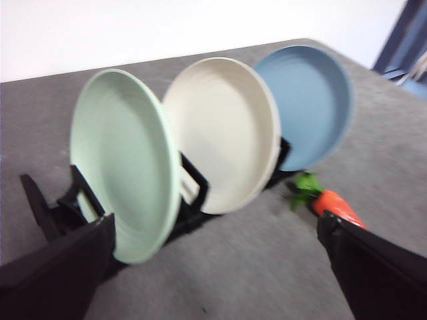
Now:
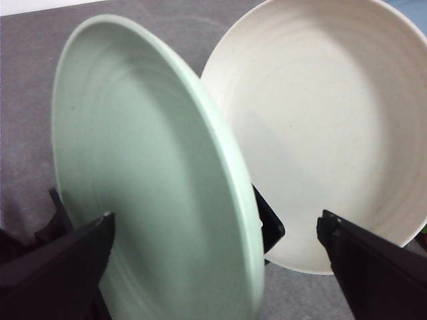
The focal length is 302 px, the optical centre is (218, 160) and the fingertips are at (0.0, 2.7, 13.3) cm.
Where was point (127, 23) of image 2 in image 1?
[122, 71]
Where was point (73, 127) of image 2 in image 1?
[85, 133]
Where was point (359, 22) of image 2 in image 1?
[238, 74]
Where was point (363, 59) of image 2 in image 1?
[244, 93]
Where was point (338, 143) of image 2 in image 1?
[237, 138]
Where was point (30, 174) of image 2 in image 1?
[47, 173]
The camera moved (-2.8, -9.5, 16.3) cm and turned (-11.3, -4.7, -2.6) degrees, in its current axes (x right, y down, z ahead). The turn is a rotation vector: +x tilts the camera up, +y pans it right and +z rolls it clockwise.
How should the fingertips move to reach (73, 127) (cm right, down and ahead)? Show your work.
Match in image 1: (85, 133)
Lens distortion: small
Corrected for the turn = (85, 133) rotated by (11.3, 4.7, 2.6) degrees = (112, 67)
Disparity in y = 67 - 127 = -60 px
Pixels from centre = 67 - 160 = -93 px
Depth = (focal length * move down - pixels from centre * move ahead) / disparity = (302 * (-9.5) - (-93) * 16.3) / (-60) = (-2869 - (-1515.9)) / (-60) = -1353.1 / (-60) = 22.6 cm
Right of the camera = (x - centre x) * depth / focal length = (73 - 218) * 22.6 / 302 = -10.9 cm
Down from the camera = (y - centre y) * depth / focal length = (127 - 160) * 22.6 / 302 = -2.5 cm
Offset = (right, down, depth) - fingertips = (-10.9, -2.5, 22.6) - (0.0, 2.7, 13.3) = (-10.9, -5.2, 9.3) cm
Would closing now pinch that exact spot? no
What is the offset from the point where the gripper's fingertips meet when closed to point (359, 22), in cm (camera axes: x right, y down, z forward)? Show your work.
Match in image 1: (238, 74)
Lens distortion: small
Corrected for the turn = (238, 74) rotated by (11.3, 4.7, 2.6) degrees = (272, 5)
Disparity in x = 272 - 359 = -87 px
Pixels from centre = 272 - 218 = 54 px
Depth = (focal length * move right - pixels from centre * move ahead) / disparity = (302 * (-2.8) - 54 * 16.3) / (-87) = (-845.6 - 880.2) / (-87) = -1725.8 / (-87) = 19.8 cm
Right of the camera = (x - centre x) * depth / focal length = (359 - 218) * 19.8 / 302 = 9.2 cm
Down from the camera = (y - centre y) * depth / focal length = (22 - 160) * 19.8 / 302 = -9.0 cm
Offset = (right, down, depth) - fingertips = (9.2, -9.0, 19.8) - (0.0, 2.7, 13.3) = (9.2, -11.7, 6.5) cm
Would closing now pinch that exact spot? no
